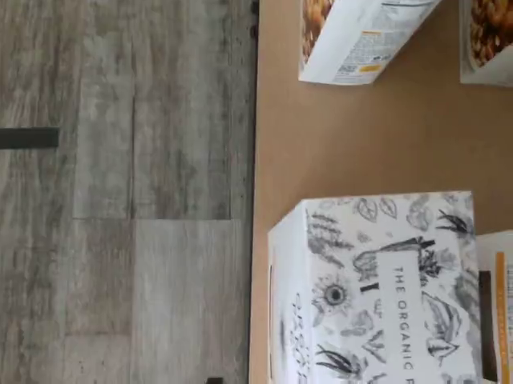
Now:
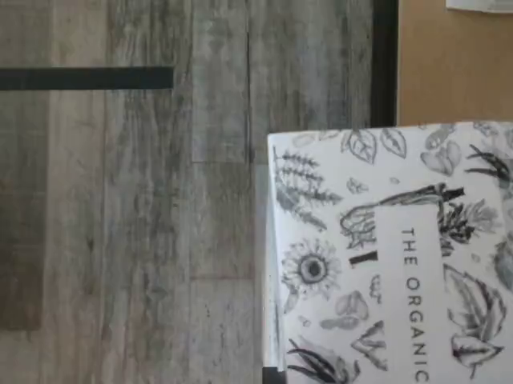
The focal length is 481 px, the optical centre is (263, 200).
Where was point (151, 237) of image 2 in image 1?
[28, 292]
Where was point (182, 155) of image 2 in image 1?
[63, 211]
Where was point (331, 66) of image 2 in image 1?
[212, 127]
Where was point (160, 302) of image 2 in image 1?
[34, 359]
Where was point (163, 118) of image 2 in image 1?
[46, 175]
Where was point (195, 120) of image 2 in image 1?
[79, 177]
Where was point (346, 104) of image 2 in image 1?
[226, 163]
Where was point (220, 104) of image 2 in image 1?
[104, 162]
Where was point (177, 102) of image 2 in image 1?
[61, 161]
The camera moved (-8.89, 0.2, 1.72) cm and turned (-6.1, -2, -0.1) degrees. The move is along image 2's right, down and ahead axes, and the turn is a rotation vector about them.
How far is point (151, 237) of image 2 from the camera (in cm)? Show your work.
Match in image 1: (28, 292)
Lens distortion: small
With the camera's turn undone = (28, 292) rotated by (6.1, 2, 0.1) degrees = (52, 238)
Shift in x = 52 - 151 = -99 px
Pixels from centre = 52 - 263 = -211 px
Depth = (focal length · move right - pixels from centre · move ahead) / shift = (481 · (-8.89) - (-211) · 1.72) / (-99) = (-4276.09 - (-362.92)) / (-99) = -3913.17 / (-99) = 39.5 cm
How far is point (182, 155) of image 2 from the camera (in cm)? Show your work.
Match in image 1: (63, 211)
Lens distortion: small
With the camera's turn undone = (63, 211) rotated by (6.1, 2, 0.1) degrees = (82, 160)
Shift in x = 82 - 182 = -100 px
Pixels from centre = 82 - 263 = -181 px
Depth = (focal length · move right - pixels from centre · move ahead) / shift = (481 · (-8.89) - (-181) · 1.72) / (-100) = (-4276.09 - (-311.32)) / (-100) = -3964.77 / (-100) = 39.6 cm
